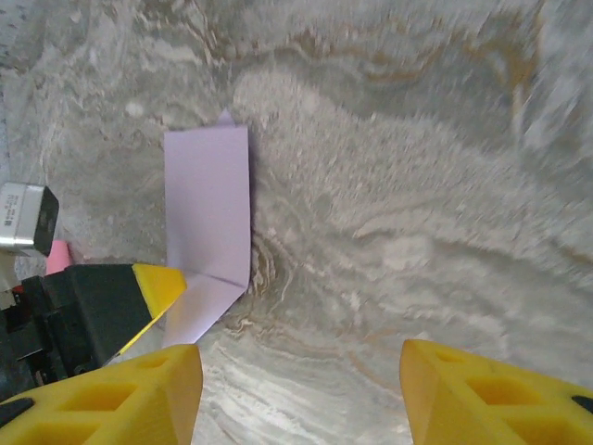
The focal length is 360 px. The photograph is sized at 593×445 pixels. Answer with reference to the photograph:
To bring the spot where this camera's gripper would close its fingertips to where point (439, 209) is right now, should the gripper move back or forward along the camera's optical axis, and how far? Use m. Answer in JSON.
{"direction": "forward", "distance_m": 0.059}

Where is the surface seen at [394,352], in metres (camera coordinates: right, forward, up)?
(0.045, 0.168, -0.060)

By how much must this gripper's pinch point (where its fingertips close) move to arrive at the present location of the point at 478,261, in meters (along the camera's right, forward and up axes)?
(0.071, 0.050, 0.020)

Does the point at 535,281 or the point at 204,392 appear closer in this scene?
the point at 535,281

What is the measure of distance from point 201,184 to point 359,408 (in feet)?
0.57

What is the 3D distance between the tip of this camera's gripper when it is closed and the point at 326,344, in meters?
0.10

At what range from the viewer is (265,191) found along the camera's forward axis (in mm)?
218

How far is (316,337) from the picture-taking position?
0.20 m

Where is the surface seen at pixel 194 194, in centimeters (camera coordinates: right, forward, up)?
(-7.5, 26.4, 2.1)

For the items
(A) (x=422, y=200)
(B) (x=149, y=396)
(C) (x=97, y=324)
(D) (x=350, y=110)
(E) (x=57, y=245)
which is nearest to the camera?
(B) (x=149, y=396)

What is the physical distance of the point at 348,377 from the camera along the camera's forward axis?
185 millimetres

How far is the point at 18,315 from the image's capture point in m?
0.19

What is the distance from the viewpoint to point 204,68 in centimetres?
25.2

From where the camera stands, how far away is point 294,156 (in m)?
0.20

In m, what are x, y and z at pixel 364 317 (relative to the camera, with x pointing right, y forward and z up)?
(0.033, 0.177, -0.046)

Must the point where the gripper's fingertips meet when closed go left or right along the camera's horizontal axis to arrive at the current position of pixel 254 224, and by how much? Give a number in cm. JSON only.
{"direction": "left", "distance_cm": 2.8}

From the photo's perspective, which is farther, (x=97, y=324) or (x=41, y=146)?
(x=41, y=146)

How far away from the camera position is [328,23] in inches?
7.25

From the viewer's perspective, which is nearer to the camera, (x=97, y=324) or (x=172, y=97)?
(x=97, y=324)

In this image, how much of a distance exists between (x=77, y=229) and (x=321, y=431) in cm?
36.5

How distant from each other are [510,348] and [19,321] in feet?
0.76

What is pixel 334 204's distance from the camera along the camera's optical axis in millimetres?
187

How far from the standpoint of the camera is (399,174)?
0.16 meters

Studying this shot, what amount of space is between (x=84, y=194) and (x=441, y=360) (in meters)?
0.42

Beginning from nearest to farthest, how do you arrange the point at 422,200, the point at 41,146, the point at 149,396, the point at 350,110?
the point at 149,396 < the point at 422,200 < the point at 350,110 < the point at 41,146

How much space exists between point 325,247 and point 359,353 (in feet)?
0.18
